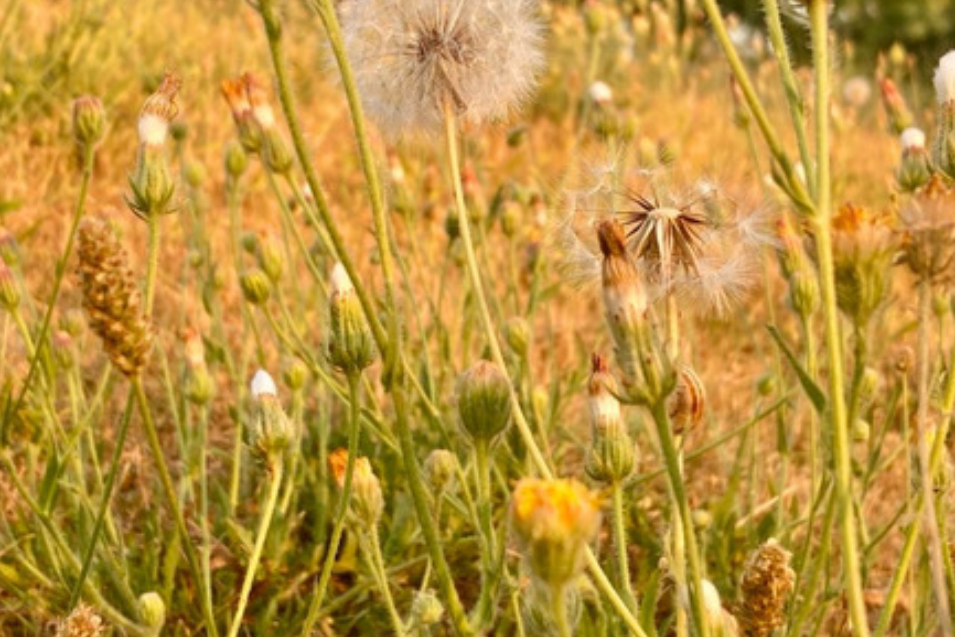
The depth of the white dandelion puff seen at column 664, row 232 is 32.1 centimeters.
In this image, the depth of point column 442, row 7 is roughly 34.5 centimeters.
Of the fluffy seed head seen at column 442, row 38 and point column 874, row 245, the lower depth value goes to point column 874, row 245.
Point column 442, row 34 sits 34.3 centimeters from the camera.
The z-distance from the camera to point column 468, row 69 is 34.2 centimeters.
From the fluffy seed head seen at column 442, row 38 to the white dandelion puff seen at column 664, row 232 it is 5.9 centimeters.
